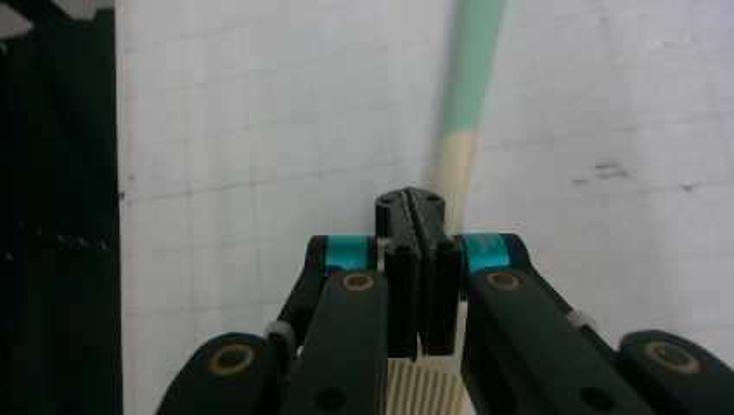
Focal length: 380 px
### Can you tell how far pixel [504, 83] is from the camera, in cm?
Looks like 11.9 cm.

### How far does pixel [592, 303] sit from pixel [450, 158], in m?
That's roughly 0.059 m.

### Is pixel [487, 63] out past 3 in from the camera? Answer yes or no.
yes

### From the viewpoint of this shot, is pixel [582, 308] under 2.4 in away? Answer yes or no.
no

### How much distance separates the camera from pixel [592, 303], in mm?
107 mm from the camera.

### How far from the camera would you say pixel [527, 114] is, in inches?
4.6 in.

